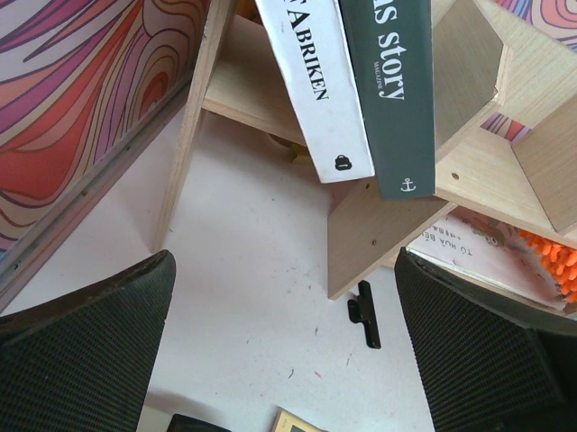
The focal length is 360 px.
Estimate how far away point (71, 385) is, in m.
0.079
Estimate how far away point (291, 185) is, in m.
0.607
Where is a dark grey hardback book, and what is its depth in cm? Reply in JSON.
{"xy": [389, 35], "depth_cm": 16.9}
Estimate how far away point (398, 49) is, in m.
0.174
